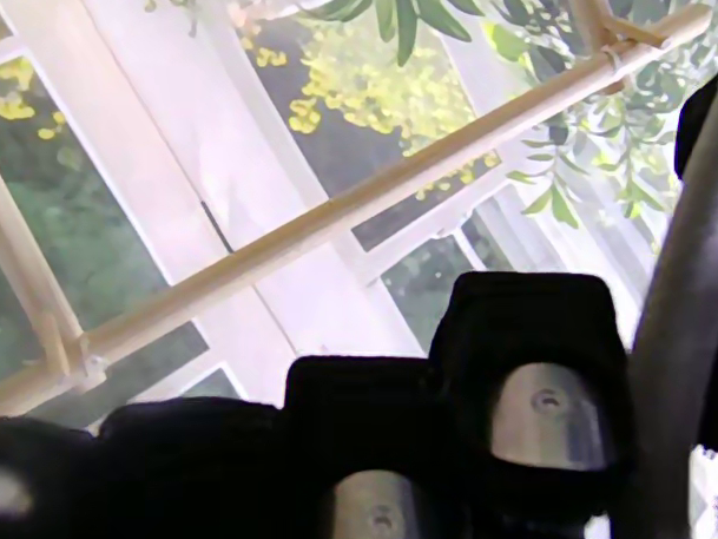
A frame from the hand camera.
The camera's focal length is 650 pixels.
Input: Please tell me the depth of point column 381, row 277 as seen from the camera.
Output: 46.5 centimeters or so.
Input: Please compare point column 430, row 129 and point column 636, row 135 and say which is nearer to the camera.
Output: It looks like point column 430, row 129 is nearer.
Input: Range to point column 27, row 250?
Output: I'd say 25.6 centimeters.
Input: From point column 430, row 129, how far is point column 27, row 250?
Output: My estimate is 33.5 centimeters.
Input: Need depth of point column 526, row 140 from the camera.
Output: It's about 57.1 centimeters away.
Input: Please report the distance between the lens and point column 709, row 56.
Output: I'd estimate 67.6 centimeters.
